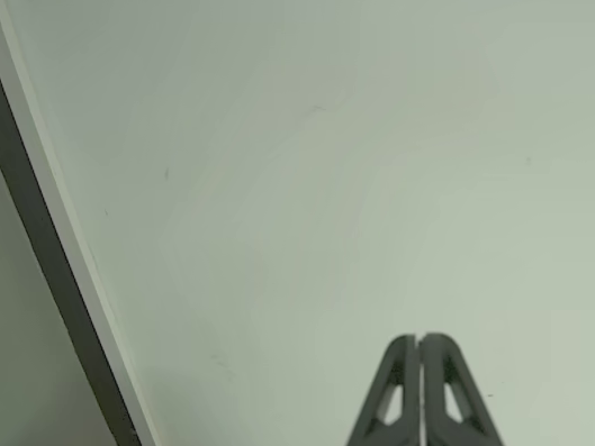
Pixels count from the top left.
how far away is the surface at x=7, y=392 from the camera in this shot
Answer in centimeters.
It's roughly 72.5 cm from the lens.
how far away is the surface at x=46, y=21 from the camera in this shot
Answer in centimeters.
It's roughly 66.0 cm from the lens.
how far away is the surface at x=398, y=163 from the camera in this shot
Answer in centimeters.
It's roughly 63.0 cm from the lens.
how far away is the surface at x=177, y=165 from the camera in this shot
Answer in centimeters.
It's roughly 69.6 cm from the lens.
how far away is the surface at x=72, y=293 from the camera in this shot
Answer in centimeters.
It's roughly 80.4 cm from the lens.
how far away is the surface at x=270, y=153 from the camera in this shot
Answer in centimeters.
It's roughly 66.2 cm from the lens.
